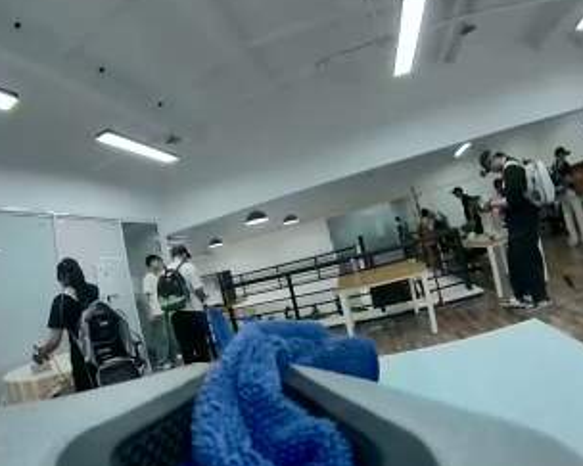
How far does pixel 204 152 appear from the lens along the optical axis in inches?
182.82

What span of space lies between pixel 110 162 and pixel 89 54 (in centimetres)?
173.1

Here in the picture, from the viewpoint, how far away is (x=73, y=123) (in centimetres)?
301.2

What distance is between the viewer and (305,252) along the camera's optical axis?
18.987 ft

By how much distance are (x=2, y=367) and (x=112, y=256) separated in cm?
200.2

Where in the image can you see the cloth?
(263, 465)

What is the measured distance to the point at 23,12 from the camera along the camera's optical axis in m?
1.44

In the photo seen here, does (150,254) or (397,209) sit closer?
(150,254)

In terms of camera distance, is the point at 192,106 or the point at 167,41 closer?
the point at 167,41

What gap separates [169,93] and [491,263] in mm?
4689

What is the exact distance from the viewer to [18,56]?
1.71 metres

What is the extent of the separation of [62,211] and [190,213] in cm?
211.8

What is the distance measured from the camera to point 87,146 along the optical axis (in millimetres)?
3399

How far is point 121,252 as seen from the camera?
3.73 metres

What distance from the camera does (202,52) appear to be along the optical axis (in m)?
2.84

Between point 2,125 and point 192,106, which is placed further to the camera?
point 192,106

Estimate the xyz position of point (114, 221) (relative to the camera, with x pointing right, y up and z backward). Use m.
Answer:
(-2.556, 0.149, -3.694)

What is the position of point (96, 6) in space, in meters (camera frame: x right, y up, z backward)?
(-1.679, 2.019, -1.780)
